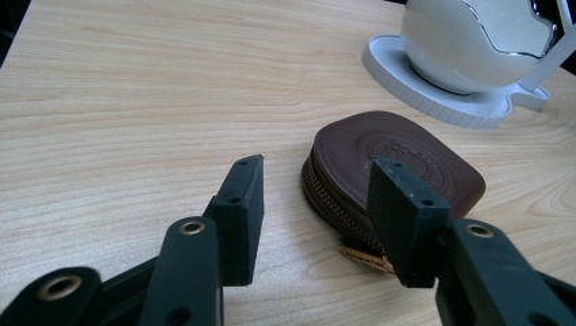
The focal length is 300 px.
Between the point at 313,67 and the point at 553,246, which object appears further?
the point at 313,67

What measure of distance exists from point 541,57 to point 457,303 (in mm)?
294

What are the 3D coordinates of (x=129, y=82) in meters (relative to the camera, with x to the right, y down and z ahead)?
(-0.107, -0.055, 0.199)

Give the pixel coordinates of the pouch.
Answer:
(400, 154)

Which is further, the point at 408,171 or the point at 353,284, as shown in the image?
the point at 353,284

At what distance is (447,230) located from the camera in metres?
0.071

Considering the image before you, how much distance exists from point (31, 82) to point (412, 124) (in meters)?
0.242

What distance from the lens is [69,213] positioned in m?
0.127

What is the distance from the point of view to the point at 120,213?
0.133 metres

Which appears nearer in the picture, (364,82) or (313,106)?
(313,106)

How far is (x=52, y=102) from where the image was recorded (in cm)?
16.8

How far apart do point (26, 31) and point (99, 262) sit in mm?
192

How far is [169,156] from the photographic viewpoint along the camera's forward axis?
0.537 ft

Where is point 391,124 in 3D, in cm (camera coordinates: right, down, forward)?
(6.9, -2.6, 19.5)

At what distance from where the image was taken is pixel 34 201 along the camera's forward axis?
0.417 feet

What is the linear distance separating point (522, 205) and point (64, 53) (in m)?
0.347

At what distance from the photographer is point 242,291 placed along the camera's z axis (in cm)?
12.4

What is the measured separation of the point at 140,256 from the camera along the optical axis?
12.3cm
